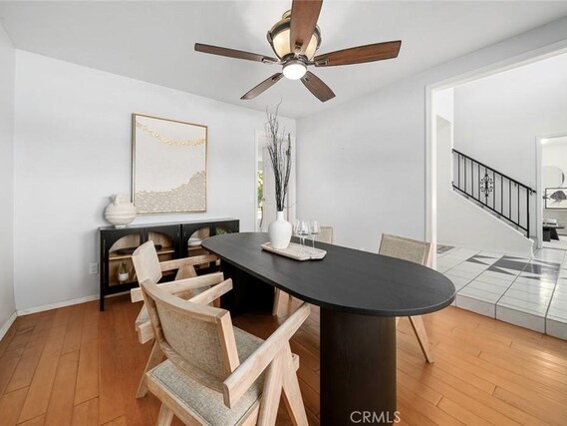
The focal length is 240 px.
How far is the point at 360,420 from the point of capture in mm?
1042

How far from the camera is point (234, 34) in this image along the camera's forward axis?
6.75ft

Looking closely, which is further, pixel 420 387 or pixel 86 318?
pixel 86 318

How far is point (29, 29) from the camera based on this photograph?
1930mm

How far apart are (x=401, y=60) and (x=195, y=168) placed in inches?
106

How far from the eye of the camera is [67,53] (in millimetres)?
2266

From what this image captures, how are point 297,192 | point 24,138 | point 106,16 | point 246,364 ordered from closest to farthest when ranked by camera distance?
1. point 246,364
2. point 106,16
3. point 24,138
4. point 297,192

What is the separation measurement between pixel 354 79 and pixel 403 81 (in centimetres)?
60

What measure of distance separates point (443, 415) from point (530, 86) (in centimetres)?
620

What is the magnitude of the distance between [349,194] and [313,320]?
2.06 metres

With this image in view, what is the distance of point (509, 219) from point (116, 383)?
6.60 meters

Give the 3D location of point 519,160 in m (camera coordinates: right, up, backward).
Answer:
(4.57, 1.03, -4.97)

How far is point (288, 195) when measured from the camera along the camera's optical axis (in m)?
4.53

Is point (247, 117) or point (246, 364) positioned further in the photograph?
point (247, 117)

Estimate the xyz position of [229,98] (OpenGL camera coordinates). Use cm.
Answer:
(-77, 163, -341)

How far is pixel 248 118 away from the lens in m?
3.83

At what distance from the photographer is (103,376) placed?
4.83 ft

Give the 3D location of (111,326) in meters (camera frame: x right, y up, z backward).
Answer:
(-1.53, -1.00, -2.08)

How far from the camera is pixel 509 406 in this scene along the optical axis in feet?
4.42

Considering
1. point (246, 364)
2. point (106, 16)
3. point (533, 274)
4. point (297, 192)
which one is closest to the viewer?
point (246, 364)

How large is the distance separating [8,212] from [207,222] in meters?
1.81

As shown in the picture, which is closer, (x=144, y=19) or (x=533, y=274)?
(x=144, y=19)

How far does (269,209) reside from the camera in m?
5.08
